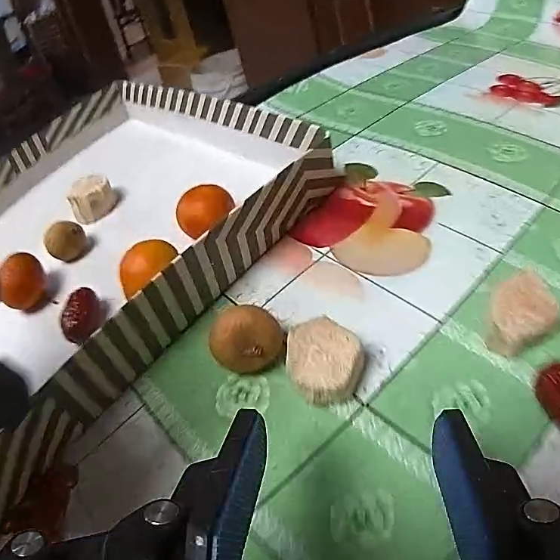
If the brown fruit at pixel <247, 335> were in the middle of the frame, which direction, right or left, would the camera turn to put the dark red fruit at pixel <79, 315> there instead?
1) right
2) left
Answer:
2
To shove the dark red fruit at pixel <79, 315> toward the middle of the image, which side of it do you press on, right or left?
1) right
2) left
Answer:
2
